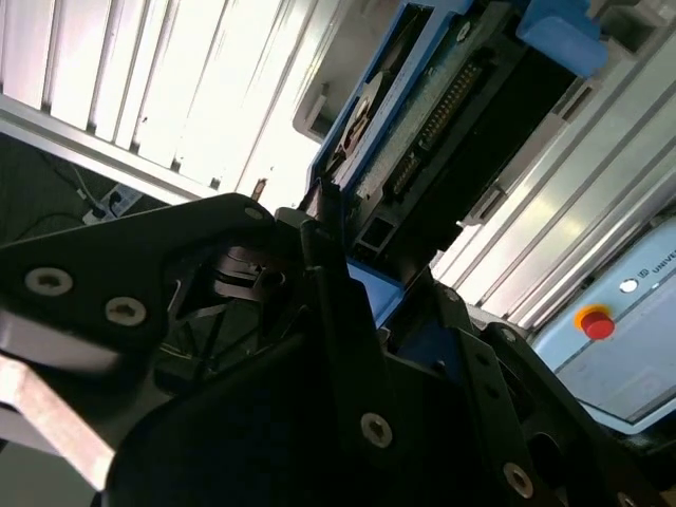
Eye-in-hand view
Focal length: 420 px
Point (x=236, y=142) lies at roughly 38.9 cm from the camera.
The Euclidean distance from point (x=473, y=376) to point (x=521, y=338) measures 4.0 cm.
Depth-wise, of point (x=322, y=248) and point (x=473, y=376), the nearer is point (x=473, y=376).
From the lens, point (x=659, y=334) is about 46.1 cm away.
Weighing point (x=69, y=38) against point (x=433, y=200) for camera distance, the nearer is point (x=433, y=200).
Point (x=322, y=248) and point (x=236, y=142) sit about 31.2 cm from each other.
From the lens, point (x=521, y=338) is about 12.0 cm away.
